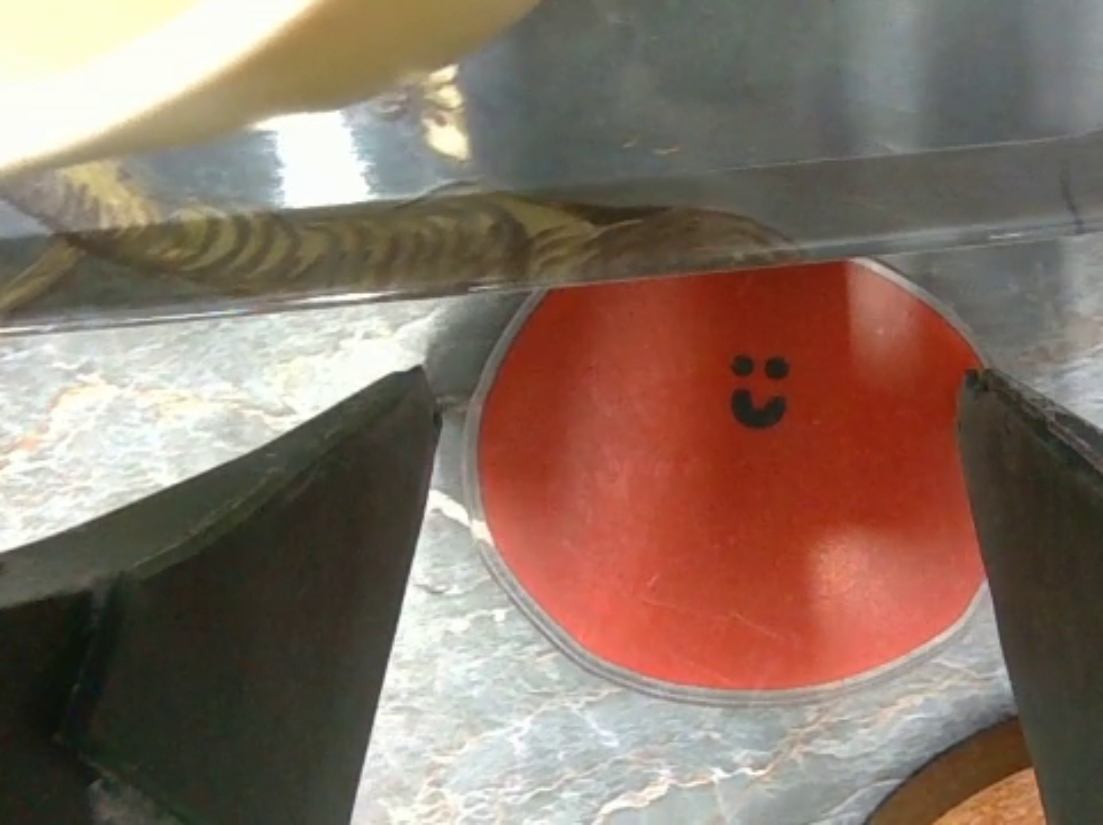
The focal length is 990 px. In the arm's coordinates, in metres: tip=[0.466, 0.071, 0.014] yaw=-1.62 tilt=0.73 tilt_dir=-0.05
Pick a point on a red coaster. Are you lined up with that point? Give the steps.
Red coaster: pixel (732, 493)
Going straight down, the gripper lands at: (690, 387)
Offset right in the picture ≈ 0.007 m
Offset up in the picture ≈ -0.018 m
Picture right, in the arm's axes = (cos(yaw), sin(yaw)) = (cos(-1.62), sin(-1.62)) = (-0.049, -0.999)
Picture up, in the arm's axes = (-sin(yaw), cos(yaw)) = (0.999, -0.049)
Move = offset right · picture right + offset up · picture up = 0.007 · (-0.049, -0.999) + (-0.018) · (0.999, -0.049) = (-0.018, -0.006) m
Goal = tip + move = (0.466, 0.071) + (-0.018, -0.006) = (0.448, 0.065) m
Length of the move = √((-0.018)² + (-0.006)²) = 0.019 m
Lined up (within 0.02 m)? 0.019 < 0.02, so yes
